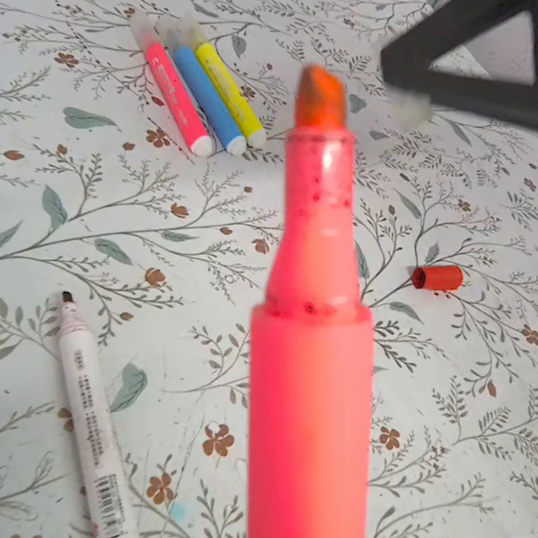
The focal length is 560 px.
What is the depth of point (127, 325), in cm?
29.3
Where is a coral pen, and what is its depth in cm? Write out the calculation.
Position in the image: (310, 320)
Edges: (249, 421), (369, 424)
Size in the image = √((369 - 249)² + (424 - 421)²) = 120 px
Real size ≈ 1.4 cm
Depth = focal length × real size / size in the image = 560 × 1.4 / 120 = 6.5 cm
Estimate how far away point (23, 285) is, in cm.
28.0
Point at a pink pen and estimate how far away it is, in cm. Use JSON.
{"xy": [166, 78], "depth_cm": 40.1}
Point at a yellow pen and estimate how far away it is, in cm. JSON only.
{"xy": [194, 33], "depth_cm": 45.2}
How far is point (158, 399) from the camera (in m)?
0.277
